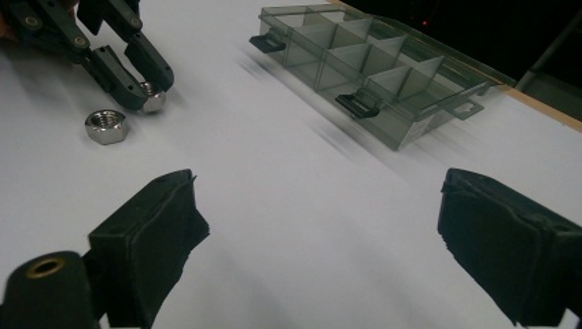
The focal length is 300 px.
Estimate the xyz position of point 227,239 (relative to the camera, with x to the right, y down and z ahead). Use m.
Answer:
(-0.033, 0.039, 0.158)

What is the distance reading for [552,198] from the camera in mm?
238

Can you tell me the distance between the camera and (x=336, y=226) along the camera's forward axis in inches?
6.98

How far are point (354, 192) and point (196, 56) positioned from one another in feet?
0.67

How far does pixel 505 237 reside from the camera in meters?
0.07

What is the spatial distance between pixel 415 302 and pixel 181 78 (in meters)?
0.24

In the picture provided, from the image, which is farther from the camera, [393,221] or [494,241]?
[393,221]

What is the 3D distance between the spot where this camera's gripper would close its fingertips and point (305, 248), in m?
0.06

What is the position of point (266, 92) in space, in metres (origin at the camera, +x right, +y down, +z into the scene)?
(-0.020, -0.066, 0.269)

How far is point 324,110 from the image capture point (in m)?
0.27

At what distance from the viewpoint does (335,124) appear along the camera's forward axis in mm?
253

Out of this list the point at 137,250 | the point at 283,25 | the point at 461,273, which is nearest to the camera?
the point at 137,250

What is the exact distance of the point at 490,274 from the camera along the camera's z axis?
7.1 cm

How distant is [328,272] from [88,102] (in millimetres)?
204

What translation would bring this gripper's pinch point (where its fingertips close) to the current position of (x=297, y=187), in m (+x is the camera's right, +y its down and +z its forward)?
(-0.004, 0.006, 0.082)

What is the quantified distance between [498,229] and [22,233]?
18.9 cm

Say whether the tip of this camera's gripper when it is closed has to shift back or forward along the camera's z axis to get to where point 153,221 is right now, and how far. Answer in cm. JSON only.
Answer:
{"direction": "back", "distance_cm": 4.8}

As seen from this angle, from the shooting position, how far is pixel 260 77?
0.939ft

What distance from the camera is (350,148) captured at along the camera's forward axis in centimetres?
23.3

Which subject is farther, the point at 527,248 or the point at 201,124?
the point at 201,124

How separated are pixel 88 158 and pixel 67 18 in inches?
3.40

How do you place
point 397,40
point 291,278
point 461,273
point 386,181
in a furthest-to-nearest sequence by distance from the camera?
1. point 397,40
2. point 386,181
3. point 461,273
4. point 291,278

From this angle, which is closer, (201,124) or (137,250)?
(137,250)

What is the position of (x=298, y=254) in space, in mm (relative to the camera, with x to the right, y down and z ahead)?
(5, 48, 160)

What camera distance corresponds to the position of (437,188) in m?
0.22

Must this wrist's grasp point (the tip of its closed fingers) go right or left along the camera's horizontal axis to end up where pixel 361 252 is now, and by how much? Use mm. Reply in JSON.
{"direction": "right", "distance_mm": 31}
